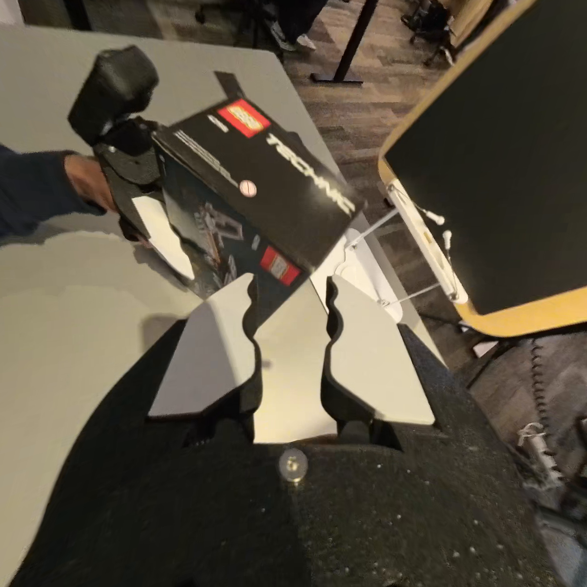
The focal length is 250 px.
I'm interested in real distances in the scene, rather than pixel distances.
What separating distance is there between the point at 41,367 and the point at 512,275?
602mm

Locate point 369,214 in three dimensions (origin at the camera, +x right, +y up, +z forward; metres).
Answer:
(0.544, 0.570, 1.769)

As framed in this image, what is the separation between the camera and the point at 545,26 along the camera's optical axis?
0.253 metres

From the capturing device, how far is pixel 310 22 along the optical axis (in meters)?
1.881

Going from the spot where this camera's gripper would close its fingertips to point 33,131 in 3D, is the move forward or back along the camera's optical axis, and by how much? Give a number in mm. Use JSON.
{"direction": "forward", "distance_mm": 250}

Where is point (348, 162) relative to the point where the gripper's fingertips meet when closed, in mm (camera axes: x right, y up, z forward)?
(425, 990, 1738)

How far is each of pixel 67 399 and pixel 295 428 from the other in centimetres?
30.2

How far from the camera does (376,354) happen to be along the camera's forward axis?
8.1cm

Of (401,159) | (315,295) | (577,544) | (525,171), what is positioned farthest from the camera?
(577,544)

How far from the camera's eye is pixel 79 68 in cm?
45.5

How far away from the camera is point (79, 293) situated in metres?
0.344

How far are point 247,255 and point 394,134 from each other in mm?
346

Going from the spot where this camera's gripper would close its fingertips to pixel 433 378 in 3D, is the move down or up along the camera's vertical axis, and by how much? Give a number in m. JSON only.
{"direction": "down", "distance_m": 0.034}

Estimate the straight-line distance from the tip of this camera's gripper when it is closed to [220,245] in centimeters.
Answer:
9.6

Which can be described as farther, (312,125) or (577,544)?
(577,544)

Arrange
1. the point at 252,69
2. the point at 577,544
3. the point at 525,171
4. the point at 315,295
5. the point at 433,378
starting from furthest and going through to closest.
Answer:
the point at 577,544 > the point at 252,69 > the point at 315,295 > the point at 525,171 > the point at 433,378

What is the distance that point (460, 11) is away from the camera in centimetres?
234.4

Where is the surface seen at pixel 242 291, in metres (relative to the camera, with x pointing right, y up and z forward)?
(-0.023, 0.001, 0.110)

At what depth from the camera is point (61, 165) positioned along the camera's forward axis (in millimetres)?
263

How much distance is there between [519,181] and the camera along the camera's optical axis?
0.290 metres

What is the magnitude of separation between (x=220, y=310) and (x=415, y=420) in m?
0.074

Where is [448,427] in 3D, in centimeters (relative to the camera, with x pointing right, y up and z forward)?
(3.9, -3.3, 6.1)

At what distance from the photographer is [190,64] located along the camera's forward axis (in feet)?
1.801

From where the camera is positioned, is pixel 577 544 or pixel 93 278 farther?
pixel 577 544

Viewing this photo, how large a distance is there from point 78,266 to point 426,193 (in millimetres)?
518

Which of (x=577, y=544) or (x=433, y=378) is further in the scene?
(x=577, y=544)

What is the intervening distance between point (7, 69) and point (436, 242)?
2.477 feet
